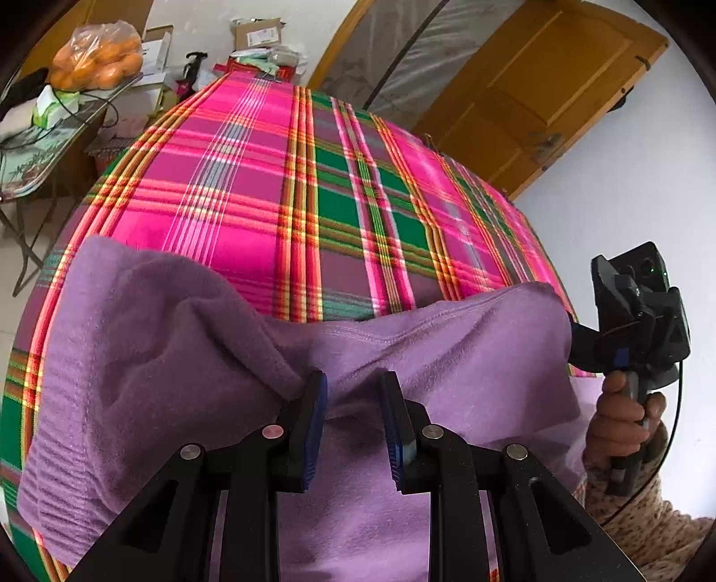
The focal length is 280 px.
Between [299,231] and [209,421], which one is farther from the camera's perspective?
[299,231]

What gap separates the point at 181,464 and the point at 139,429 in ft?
0.132

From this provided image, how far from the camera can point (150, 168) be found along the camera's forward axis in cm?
14.3

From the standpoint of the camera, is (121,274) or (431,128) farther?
(431,128)

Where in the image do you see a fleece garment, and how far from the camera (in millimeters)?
(188, 340), 94 millimeters

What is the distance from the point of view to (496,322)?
0.141 meters

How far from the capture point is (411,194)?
0.964 feet

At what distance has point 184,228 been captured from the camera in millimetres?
141

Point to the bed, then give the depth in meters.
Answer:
(313, 188), 0.214 meters

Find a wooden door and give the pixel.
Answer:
[550,75]

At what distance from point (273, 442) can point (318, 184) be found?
8.32 inches

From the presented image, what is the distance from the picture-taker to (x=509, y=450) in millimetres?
62

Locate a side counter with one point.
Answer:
(40,151)

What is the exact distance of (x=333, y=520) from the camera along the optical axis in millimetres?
93

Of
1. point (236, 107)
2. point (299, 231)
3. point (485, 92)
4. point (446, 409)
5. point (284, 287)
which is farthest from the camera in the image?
point (485, 92)

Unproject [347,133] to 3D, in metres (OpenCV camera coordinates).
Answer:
(-0.012, -0.233, 0.313)

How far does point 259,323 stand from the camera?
0.371ft

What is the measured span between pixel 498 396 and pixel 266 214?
19.3cm

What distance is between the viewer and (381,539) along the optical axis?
0.097 m

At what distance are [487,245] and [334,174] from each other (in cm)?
22.9

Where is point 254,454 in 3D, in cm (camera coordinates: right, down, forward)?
(-2.7, 3.8, 6.1)
